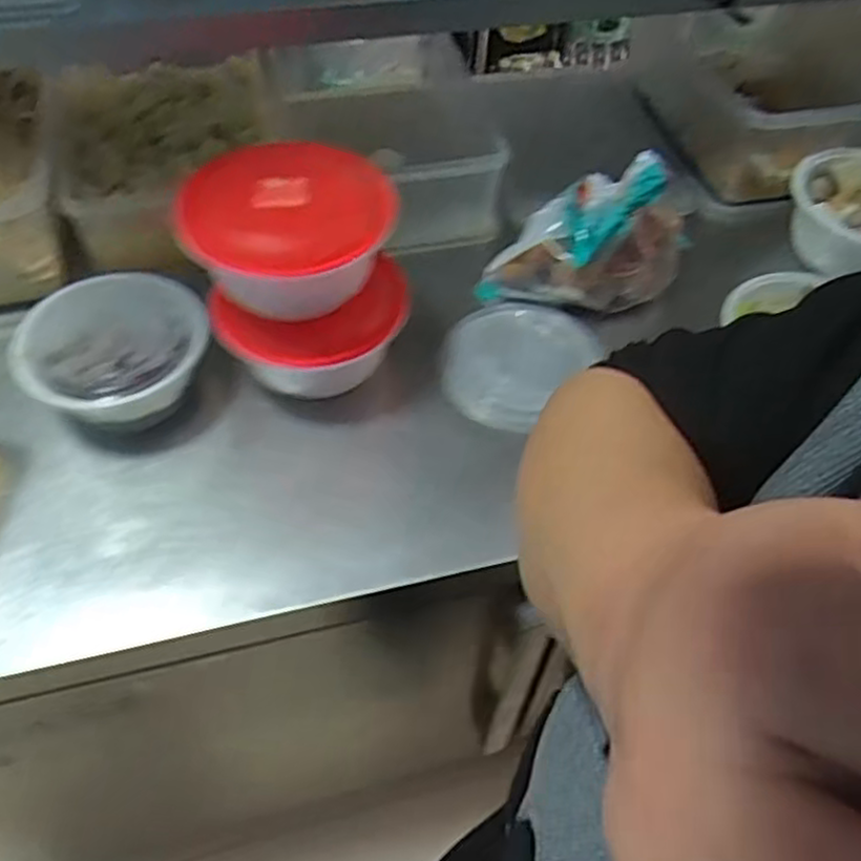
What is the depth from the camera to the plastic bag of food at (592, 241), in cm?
80.9
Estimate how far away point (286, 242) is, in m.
0.643
